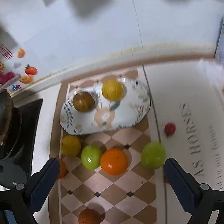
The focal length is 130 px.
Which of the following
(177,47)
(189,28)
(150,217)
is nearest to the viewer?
(150,217)

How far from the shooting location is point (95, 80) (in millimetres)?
458

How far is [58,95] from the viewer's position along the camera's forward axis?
0.479 metres

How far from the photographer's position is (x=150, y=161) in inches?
9.68

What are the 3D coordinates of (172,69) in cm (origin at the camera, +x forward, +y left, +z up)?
(39.0, -19.9, 14.5)

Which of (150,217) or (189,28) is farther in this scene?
(189,28)

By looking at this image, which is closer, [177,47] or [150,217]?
[150,217]

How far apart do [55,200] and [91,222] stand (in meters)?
0.150

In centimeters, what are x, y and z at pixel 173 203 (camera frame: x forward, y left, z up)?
(22.0, -14.2, -20.4)

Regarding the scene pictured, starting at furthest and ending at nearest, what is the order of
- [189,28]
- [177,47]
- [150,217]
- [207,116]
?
[177,47] > [189,28] > [207,116] > [150,217]

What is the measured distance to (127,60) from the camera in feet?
1.463

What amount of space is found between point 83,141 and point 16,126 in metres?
0.271

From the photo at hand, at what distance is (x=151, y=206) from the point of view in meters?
0.231

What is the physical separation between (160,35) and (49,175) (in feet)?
1.516

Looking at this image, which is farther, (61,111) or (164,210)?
(61,111)

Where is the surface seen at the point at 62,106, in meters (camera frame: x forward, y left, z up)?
(0.406, 0.160, 0.020)

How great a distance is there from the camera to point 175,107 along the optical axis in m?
0.328

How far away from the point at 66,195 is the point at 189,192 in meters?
0.344

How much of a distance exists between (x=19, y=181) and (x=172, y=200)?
50.7cm

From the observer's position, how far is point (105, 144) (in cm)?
33.7

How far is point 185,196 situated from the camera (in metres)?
0.061

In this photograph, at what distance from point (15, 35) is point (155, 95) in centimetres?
50.0

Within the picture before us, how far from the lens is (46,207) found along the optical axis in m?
0.286
